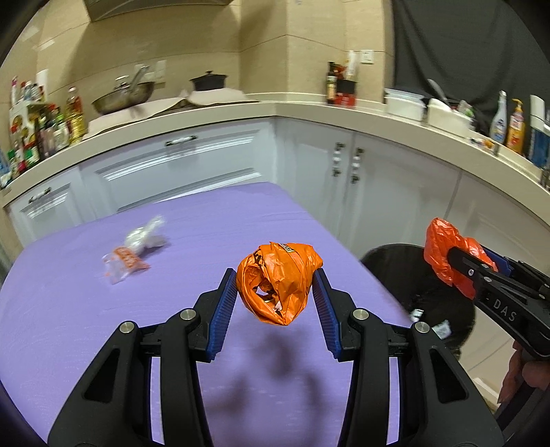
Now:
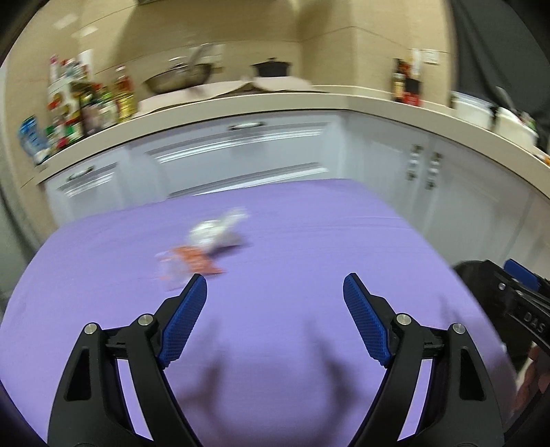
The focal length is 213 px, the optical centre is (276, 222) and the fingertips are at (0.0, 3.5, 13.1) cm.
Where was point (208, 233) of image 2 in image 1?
[138, 237]
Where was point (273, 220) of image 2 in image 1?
[191, 224]
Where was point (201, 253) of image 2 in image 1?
[131, 252]
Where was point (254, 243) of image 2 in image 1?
[174, 244]
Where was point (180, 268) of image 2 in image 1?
[118, 265]
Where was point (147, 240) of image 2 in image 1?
[96, 248]
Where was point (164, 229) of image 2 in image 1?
[109, 238]
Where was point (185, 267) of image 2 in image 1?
[122, 265]
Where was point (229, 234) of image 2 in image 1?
[153, 237]
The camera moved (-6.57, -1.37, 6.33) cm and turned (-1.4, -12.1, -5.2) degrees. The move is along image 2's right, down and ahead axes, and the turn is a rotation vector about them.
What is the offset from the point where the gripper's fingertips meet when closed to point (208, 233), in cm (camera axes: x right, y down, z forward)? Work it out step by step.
Same point in image 1: (138, 237)
Lens distortion: too large to triangulate
Depth ≈ 23.8 cm
Right of the camera ≈ -7.9 cm
Down from the camera ≈ 1.3 cm
Offset = (right, down, depth) − fingertips = (-7.9, 1.3, 23.8) − (0.0, 3.5, 13.1) = (-7.9, -2.2, 10.7) cm
Between the fingers? no
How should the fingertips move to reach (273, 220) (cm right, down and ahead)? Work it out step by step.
Same point in image 1: (191, 224)
Lens distortion: too large to triangulate
Depth ≈ 31.1 cm
Right of the camera = (x − centre x) × depth ÷ focal length = (273 − 276) × 31.1 ÷ 213 = -0.4 cm
Down from the camera = (y − centre y) × depth ÷ focal length = (220 − 222) × 31.1 ÷ 213 = -0.3 cm
Offset = (right, down, depth) − fingertips = (-0.4, -0.3, 31.1) − (0.0, 3.5, 13.1) = (-0.4, -3.8, 18.0) cm
Between the fingers? no
